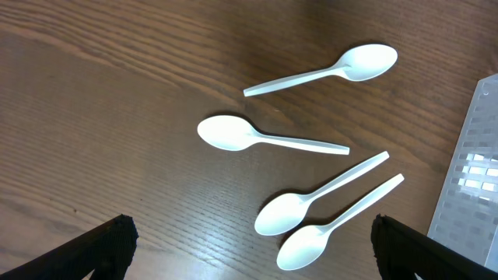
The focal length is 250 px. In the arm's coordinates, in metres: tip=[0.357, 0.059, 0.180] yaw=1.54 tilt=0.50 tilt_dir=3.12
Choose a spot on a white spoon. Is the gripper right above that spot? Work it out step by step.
White spoon: pixel (227, 131)
Where the gripper would land: (250, 176)
Error right in the image ≈ -0.026 m
Error up in the image ≈ 0.050 m
Image right, in the arm's axes = (cos(yaw), sin(yaw)) = (cos(1.54), sin(1.54)) = (0.031, 1.000)
Image up, in the arm's axes = (-sin(yaw), cos(yaw)) = (-1.000, 0.031)
Move = error right × image right + error up × image up = -0.026 × (0.031, 1.000) + 0.050 × (-1.000, 0.031) = (-0.051, -0.024) m
Target = tip + move = (0.357, 0.059) + (-0.051, -0.024) = (0.306, 0.035) m
Distance to move = √((-0.051)² + (-0.024)²) = 0.056 m
Lined up (within 0.02 m)? 0.056 ≥ 0.02, so no
